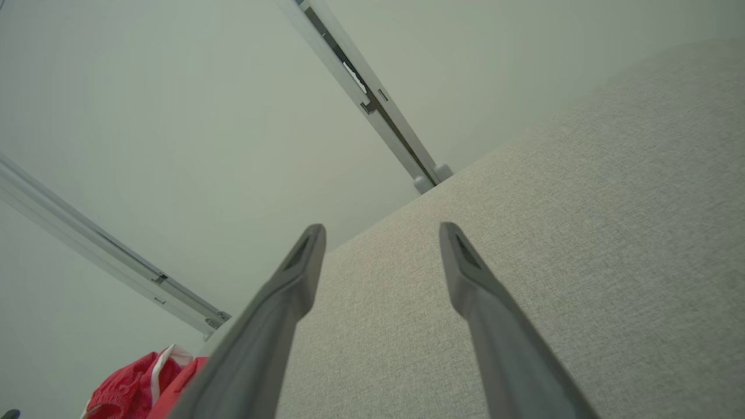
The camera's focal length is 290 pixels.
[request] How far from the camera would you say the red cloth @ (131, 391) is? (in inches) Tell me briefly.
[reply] The estimated depth of the red cloth @ (131, 391) from the camera is 16.1 in.
